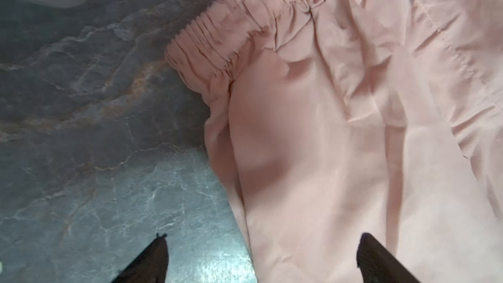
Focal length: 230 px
What forward distance along the tool axis separates the fingertips from the gathered waistband at pixel x=258, y=22? Answer: 8.3 cm.
Give the straight-line distance between the pink shorts at pixel x=379, y=145 and the tool tip. Answer: 10.2 cm.
Give me the in-plane correction for aiming the gripper at the gathered waistband at pixel x=258, y=22. Answer: Left: 0.1 cm and up: 7.4 cm.
